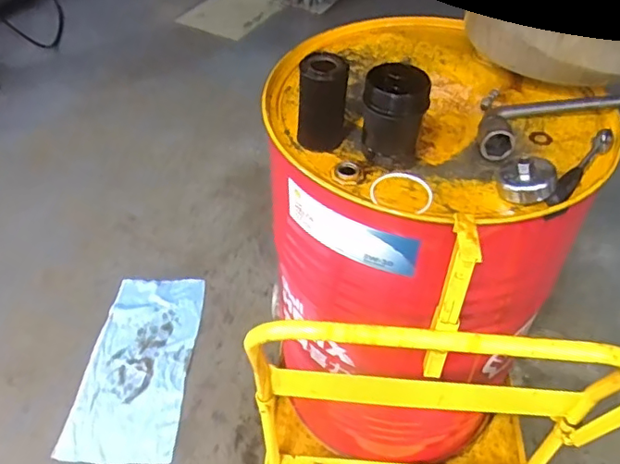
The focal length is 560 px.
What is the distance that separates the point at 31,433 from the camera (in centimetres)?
149.1

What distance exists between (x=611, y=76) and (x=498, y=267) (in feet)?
1.13

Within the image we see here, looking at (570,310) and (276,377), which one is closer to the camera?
(276,377)

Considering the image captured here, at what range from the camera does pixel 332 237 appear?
0.84 metres

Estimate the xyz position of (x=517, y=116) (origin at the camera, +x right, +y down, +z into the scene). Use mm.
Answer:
(334, -185, 894)

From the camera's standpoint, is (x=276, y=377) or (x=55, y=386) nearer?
(x=276, y=377)

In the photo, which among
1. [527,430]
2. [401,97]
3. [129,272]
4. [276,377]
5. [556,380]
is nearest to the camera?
[401,97]

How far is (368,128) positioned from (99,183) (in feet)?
5.03

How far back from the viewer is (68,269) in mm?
1856

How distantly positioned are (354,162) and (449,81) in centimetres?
28.4

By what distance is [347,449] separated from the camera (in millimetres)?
1362

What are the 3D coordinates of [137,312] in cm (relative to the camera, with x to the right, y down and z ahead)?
(-53.7, 25.2, 173.1)

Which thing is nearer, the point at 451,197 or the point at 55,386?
the point at 451,197

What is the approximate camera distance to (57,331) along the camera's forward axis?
1718 millimetres

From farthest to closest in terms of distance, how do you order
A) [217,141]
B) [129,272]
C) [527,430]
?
[217,141], [129,272], [527,430]

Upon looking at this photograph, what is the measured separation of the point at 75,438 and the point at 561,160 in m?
1.35

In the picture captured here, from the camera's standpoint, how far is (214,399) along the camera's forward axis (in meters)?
1.54

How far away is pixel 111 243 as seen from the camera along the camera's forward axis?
74.40 inches

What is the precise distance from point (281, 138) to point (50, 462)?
111.3 centimetres

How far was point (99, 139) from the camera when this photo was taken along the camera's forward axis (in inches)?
89.69

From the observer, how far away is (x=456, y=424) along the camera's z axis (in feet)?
4.31

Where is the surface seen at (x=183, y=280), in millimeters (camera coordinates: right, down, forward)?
(-411, 158, 1813)

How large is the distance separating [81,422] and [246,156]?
111.9 centimetres
